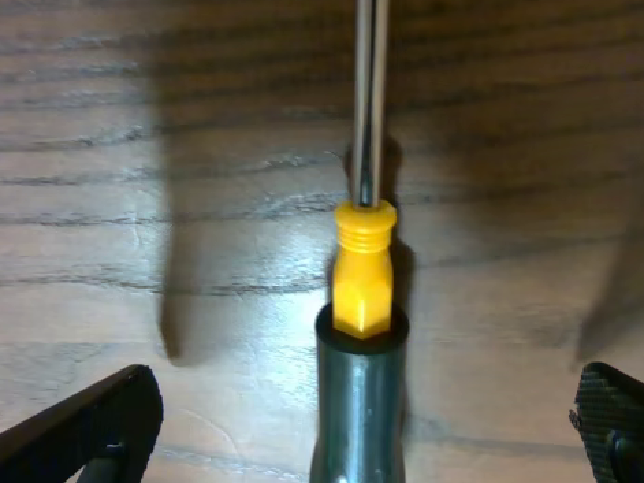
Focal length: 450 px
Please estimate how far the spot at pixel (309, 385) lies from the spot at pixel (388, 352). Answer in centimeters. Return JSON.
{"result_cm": 3.4}
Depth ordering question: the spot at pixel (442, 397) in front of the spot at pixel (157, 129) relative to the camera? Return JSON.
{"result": false}
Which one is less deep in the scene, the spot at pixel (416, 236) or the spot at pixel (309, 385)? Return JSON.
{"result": "spot at pixel (416, 236)"}
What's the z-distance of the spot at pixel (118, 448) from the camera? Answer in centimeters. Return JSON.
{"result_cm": 8.7}
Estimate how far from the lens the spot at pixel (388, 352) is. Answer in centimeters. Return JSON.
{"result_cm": 8.1}
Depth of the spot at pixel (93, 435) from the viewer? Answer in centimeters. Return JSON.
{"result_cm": 7.7}
